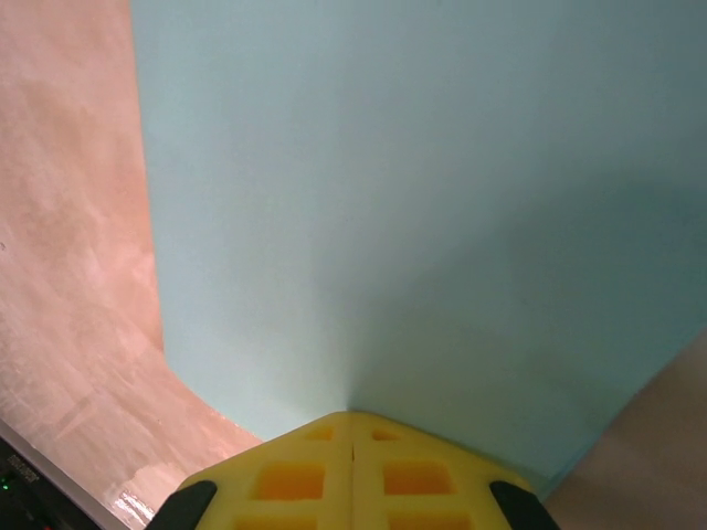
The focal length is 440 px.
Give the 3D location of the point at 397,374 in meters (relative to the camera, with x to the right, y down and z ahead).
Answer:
(0.008, 0.019, 0.078)

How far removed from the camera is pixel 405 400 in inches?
3.13

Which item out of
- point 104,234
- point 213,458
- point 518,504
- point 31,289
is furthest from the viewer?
point 31,289

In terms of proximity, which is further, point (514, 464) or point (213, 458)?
point (213, 458)

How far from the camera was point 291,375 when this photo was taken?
0.095 meters

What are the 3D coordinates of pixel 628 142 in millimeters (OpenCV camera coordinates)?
(29, -14, 46)

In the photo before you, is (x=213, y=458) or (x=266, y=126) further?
(x=213, y=458)

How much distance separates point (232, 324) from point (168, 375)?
4.7 cm

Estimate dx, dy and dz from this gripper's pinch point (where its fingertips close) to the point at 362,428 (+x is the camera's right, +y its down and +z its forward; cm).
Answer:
(0.1, -0.6, -1.3)

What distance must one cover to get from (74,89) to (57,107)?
0.42 inches

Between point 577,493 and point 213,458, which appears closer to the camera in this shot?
point 577,493

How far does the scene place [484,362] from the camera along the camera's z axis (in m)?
0.068

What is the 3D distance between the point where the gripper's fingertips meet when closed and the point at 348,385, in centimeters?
1.5

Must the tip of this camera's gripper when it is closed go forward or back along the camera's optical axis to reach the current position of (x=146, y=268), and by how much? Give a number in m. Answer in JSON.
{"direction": "forward", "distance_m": 0.019}

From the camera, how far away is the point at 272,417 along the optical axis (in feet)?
0.352

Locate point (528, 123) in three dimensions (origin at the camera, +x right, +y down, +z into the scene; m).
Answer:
(0.020, -0.017, 0.051)

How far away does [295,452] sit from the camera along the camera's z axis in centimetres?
7.2

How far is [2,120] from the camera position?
12.2cm

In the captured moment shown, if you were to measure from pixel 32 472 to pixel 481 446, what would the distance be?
0.364 meters

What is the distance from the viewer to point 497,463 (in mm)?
74

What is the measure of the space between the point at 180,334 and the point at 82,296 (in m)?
0.052

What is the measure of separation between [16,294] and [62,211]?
0.084m

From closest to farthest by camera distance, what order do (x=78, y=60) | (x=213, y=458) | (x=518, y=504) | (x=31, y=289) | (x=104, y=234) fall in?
(x=518, y=504) → (x=78, y=60) → (x=104, y=234) → (x=213, y=458) → (x=31, y=289)

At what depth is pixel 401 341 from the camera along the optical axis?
75 millimetres

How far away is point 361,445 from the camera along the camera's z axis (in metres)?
0.074

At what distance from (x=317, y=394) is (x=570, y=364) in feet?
0.169

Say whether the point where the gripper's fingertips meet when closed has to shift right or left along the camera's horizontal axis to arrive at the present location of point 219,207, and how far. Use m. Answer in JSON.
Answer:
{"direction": "left", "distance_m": 0.027}
